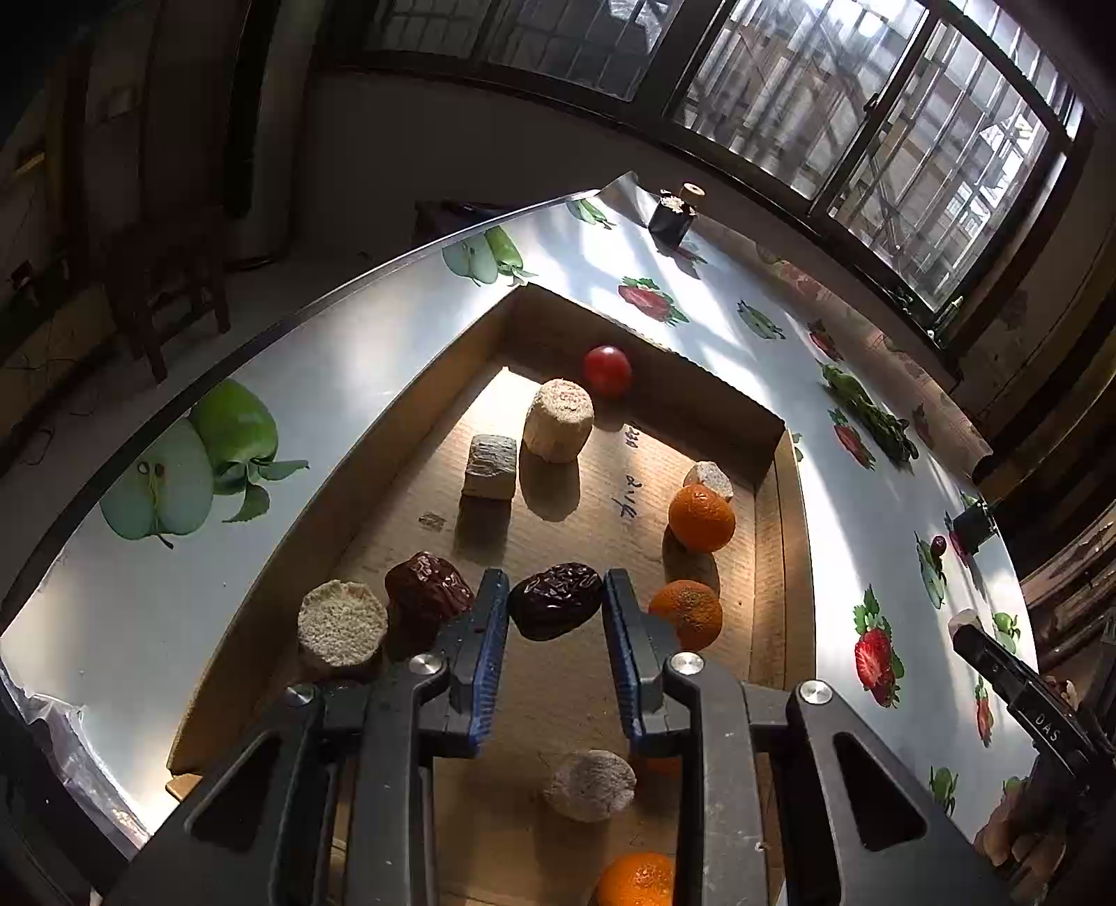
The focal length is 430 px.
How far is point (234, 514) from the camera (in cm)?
13.8
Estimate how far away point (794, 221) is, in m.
0.95
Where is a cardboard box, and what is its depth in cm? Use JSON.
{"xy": [697, 396], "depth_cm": 26.9}
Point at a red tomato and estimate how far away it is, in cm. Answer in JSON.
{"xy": [608, 371], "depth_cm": 24.6}
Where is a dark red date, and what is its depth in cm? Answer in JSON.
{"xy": [556, 601], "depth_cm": 10.8}
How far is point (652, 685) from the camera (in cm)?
7.3
